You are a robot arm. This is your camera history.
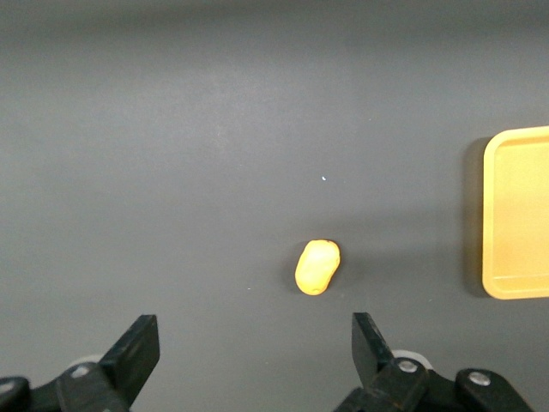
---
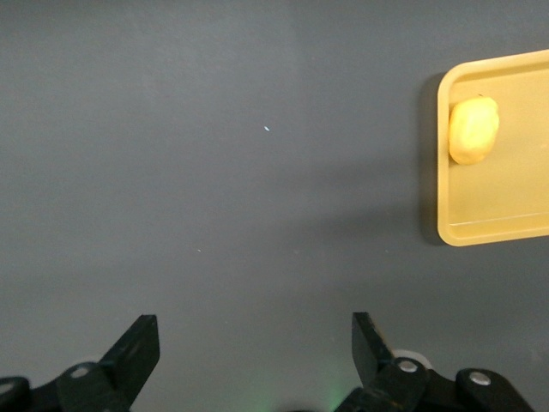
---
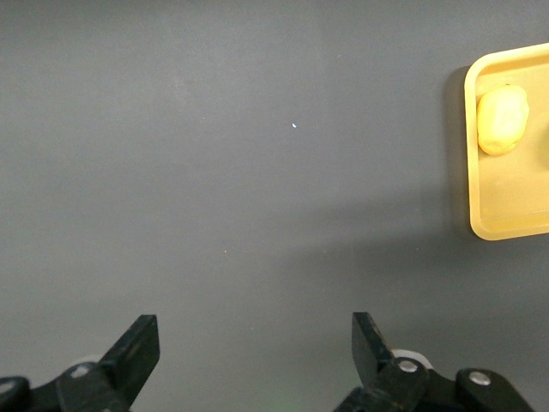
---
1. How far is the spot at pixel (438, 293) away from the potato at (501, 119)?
11.2 inches.
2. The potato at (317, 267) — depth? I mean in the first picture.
20.8 inches.
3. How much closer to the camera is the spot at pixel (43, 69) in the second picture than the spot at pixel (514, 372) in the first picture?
4.4 inches.
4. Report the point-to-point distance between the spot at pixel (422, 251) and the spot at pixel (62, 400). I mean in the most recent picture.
20.8 inches.
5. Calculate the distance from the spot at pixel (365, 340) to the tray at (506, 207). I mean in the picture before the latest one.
20.2 inches.
